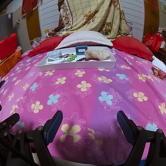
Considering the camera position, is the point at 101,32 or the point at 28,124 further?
the point at 101,32

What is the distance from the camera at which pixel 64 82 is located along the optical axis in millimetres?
251

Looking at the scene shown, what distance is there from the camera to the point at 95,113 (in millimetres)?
161

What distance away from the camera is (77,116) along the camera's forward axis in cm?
15.9

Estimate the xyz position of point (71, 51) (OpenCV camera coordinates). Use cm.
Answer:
(-7.1, -19.6, 46.5)

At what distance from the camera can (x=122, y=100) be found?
0.580 feet

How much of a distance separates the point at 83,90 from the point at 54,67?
17.5 cm

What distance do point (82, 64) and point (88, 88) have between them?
0.366 feet

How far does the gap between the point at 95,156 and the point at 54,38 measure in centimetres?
82.0

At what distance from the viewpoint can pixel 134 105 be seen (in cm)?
16.0

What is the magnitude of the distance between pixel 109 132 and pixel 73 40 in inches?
23.13

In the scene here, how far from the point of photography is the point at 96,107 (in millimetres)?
172

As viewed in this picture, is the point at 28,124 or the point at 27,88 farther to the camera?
the point at 27,88

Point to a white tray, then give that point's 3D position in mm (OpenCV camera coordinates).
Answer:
(75,66), at (-30, -64, 302)

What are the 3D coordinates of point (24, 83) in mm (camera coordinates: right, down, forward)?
(-267, -6, 283)

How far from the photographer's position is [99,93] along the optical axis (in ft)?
0.672

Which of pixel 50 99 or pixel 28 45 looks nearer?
pixel 50 99

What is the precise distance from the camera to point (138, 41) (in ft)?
1.423
